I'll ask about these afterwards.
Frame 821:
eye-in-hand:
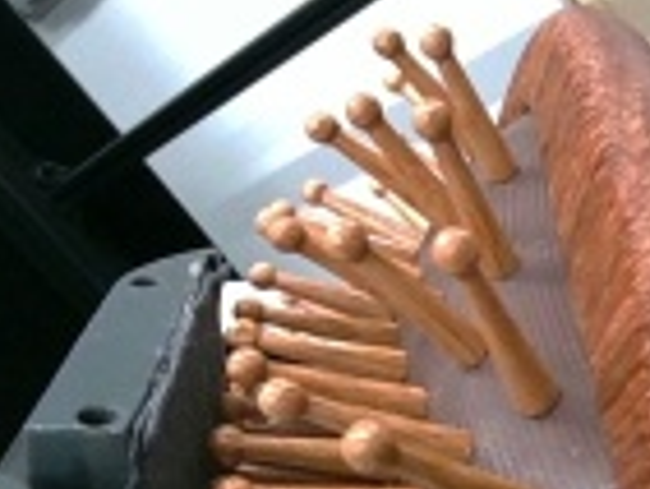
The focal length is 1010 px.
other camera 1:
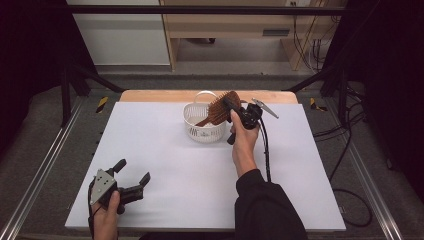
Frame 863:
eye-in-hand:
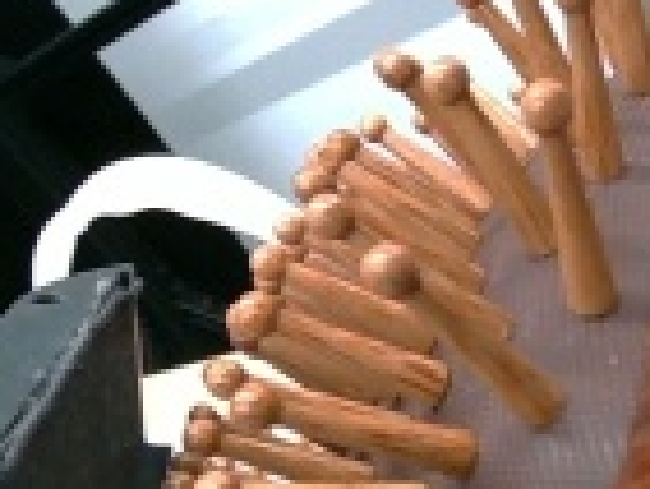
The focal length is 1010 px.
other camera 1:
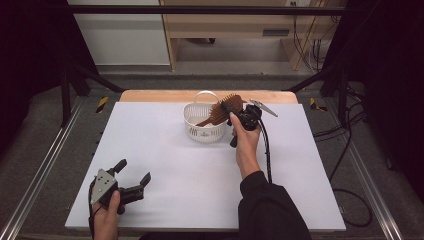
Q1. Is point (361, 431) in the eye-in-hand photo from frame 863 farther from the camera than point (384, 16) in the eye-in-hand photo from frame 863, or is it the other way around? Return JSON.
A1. {"estimate": "point (384, 16) in the eye-in-hand photo from frame 863"}

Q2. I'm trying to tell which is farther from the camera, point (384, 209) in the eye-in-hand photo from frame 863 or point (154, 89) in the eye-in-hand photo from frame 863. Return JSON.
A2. {"estimate": "point (154, 89) in the eye-in-hand photo from frame 863"}

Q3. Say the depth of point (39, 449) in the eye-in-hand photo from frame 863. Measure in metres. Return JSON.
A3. {"estimate_m": 0.07}

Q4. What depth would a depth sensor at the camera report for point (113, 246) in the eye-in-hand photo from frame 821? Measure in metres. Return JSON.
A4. {"estimate_m": 1.50}

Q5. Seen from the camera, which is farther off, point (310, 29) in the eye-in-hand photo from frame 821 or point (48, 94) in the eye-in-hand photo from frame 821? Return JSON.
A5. {"estimate": "point (48, 94) in the eye-in-hand photo from frame 821"}

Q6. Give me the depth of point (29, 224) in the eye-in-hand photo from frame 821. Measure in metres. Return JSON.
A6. {"estimate_m": 1.45}

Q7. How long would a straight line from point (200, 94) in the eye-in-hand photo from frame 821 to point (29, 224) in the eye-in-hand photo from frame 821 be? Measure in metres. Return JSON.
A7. {"estimate_m": 0.40}

